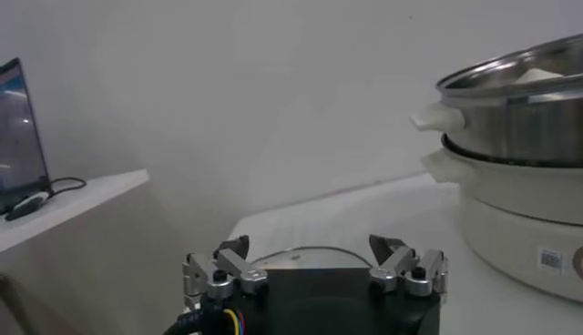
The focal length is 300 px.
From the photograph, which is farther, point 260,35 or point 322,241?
point 260,35

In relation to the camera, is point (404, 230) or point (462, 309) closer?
point (462, 309)

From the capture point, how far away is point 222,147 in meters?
0.711

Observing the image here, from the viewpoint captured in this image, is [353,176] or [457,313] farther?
[353,176]

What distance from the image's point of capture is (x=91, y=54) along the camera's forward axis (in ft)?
2.212

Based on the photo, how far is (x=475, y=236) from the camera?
1.169 feet

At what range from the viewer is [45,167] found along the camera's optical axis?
21.96 inches

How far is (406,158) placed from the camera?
26.27 inches

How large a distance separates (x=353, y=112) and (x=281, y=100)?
0.521 ft

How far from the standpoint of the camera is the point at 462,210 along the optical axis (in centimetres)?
38.0

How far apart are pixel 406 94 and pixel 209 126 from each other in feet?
1.448

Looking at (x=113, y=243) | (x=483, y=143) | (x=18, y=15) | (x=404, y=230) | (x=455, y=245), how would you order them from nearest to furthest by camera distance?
1. (x=483, y=143)
2. (x=455, y=245)
3. (x=404, y=230)
4. (x=18, y=15)
5. (x=113, y=243)

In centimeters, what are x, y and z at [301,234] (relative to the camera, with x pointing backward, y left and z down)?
(-57.0, -1.3, 12.2)

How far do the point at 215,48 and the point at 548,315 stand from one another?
67.1cm

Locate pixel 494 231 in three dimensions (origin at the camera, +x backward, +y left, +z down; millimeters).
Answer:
(-315, -212, 65)

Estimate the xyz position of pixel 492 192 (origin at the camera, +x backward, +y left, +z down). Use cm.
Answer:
(-29.8, -19.9, 2.2)

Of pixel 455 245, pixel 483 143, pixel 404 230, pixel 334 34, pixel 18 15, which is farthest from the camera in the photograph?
pixel 18 15

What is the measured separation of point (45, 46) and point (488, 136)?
0.893 metres

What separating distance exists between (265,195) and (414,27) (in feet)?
1.584

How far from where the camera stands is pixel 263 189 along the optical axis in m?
0.735

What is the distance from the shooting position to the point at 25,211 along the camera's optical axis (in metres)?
0.421

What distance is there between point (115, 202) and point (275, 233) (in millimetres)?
488

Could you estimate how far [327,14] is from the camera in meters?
0.589
